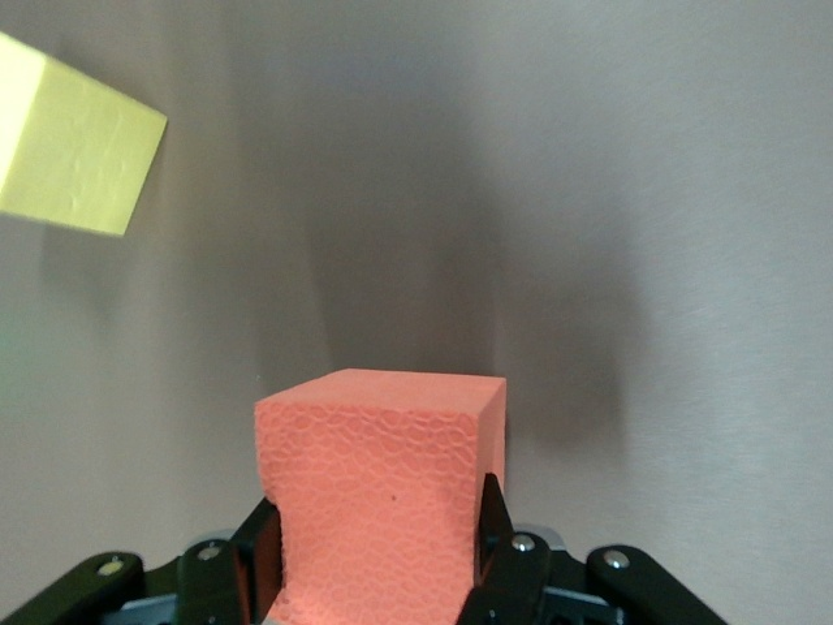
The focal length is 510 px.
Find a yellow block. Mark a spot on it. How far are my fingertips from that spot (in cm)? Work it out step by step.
Where the fingertips would meet: at (386, 498), depth ~ 16.4 cm
Yellow block: at (73, 156), depth ~ 21.5 cm
Forward = object depth - fingertip depth = 21.5 - 16.4 = 5.1 cm
Right of the fingertips ~ -13.8 cm
Down from the fingertips ~ -12.8 cm
Distance = sqrt(forward**2 + right**2 + down**2) = sqrt(5.1**2 + (-13.8)**2 + (-12.8)**2) = 19.5 cm
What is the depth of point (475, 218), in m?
0.195
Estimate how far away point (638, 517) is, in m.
0.176
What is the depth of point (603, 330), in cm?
18.0
